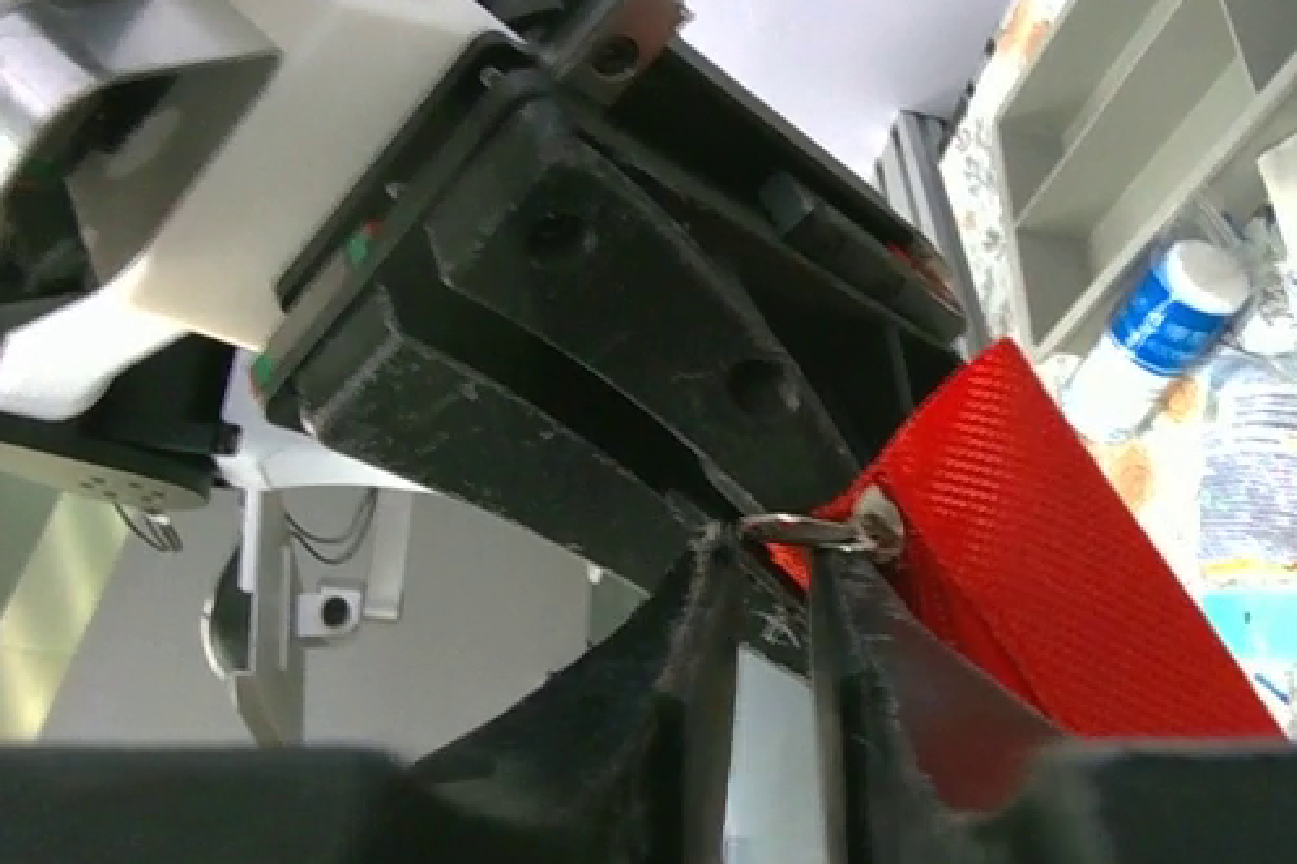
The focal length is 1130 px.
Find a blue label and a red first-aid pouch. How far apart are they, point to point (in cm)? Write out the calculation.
Blue label: at (1165, 332), depth ≈ 38.7 cm
Red first-aid pouch: at (1034, 580), depth ≈ 13.6 cm
Gap across the image ≈ 11.2 cm
Depth gap = 38.7 - 13.6 = 25.1 cm
Distance = √(gap across the image² + depth gap²) = √(11.2² + 25.1²) = 27.5 cm
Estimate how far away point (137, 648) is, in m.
2.328
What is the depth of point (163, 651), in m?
2.321
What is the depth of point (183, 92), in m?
0.121
